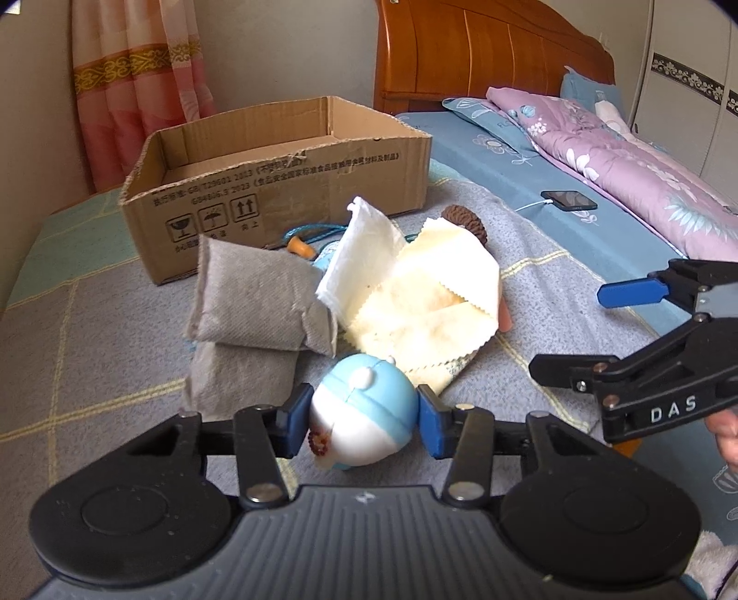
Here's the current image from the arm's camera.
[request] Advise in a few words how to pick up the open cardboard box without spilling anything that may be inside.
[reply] Keep it upright and level.
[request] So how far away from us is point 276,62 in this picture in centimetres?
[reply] 90.3
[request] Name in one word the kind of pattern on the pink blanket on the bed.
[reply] Floral
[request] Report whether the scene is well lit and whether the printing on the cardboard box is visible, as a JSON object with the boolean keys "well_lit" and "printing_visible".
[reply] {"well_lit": true, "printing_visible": true}
